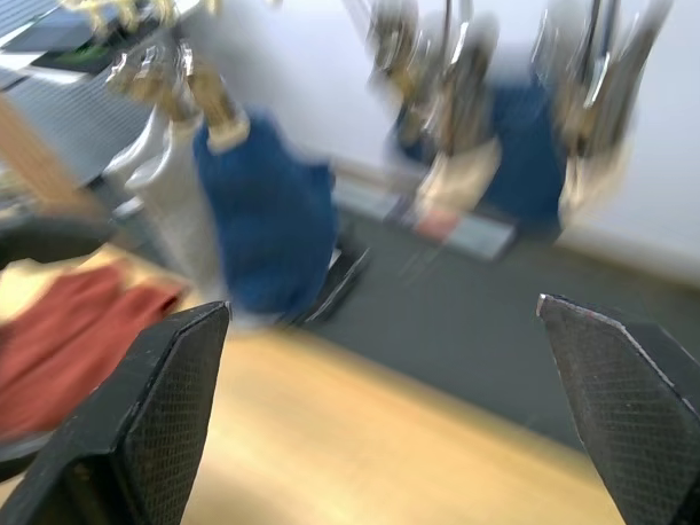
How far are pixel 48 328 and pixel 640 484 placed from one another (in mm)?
513

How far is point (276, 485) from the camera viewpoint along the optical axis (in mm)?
333

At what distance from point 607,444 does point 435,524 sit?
0.27 metres

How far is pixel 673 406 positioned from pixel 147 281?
0.48 m

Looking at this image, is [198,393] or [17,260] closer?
[198,393]

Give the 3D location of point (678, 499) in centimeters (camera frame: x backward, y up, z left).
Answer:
(-6.2, -3.3, -4.6)

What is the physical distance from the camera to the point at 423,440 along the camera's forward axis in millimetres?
338

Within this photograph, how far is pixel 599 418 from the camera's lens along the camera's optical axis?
8.0 centimetres

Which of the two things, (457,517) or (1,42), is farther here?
(1,42)

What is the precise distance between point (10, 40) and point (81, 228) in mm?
1432

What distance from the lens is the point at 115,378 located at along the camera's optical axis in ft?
0.22

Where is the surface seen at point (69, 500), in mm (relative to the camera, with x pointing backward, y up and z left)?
(-54, -29, 35)

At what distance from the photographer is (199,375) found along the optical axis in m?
0.08

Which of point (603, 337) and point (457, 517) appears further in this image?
point (457, 517)

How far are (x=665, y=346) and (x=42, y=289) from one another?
0.60 m

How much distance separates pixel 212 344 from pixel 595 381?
75 millimetres

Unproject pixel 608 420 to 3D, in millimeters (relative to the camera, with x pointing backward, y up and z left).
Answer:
(-77, -27, -45)

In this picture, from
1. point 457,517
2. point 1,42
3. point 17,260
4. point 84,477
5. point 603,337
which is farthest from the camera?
point 1,42

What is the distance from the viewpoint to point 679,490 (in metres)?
0.06

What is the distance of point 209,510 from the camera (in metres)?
0.33

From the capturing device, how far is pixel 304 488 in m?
0.33

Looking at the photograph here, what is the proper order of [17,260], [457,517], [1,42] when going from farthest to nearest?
[1,42], [457,517], [17,260]

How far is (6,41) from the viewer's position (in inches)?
47.92
